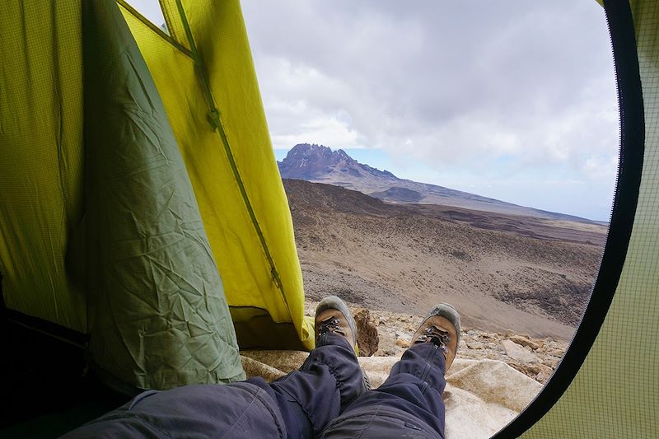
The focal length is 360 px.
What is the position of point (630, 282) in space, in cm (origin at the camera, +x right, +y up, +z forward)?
(49, -10, 58)

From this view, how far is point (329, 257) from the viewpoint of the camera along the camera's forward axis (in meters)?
6.03

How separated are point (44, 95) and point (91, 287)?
0.50 m

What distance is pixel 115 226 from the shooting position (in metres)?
0.86

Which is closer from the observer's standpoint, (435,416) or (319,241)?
(435,416)

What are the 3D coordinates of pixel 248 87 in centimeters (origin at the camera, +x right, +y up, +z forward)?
(-25, 40, 108)

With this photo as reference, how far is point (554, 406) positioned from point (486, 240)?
8.72m

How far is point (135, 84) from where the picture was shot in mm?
869

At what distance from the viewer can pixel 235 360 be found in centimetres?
103

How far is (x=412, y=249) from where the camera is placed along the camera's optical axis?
301 inches

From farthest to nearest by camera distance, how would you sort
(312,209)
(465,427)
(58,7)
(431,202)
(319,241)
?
(431,202) > (312,209) > (319,241) > (465,427) > (58,7)

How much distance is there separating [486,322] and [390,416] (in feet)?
14.5

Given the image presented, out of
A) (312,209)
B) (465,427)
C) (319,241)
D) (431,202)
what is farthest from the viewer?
(431,202)

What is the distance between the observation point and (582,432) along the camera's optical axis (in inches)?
25.6

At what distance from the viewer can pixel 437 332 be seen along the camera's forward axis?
1.45 metres

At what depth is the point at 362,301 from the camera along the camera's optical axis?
4.28 metres

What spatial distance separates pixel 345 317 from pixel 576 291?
653 cm

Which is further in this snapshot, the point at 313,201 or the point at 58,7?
the point at 313,201

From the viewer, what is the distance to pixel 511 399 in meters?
1.23

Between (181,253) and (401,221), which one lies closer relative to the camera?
(181,253)

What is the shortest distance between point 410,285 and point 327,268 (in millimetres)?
1401

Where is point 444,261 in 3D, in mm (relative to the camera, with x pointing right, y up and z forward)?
(2345, -857, 7266)

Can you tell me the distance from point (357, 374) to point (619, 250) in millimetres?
787
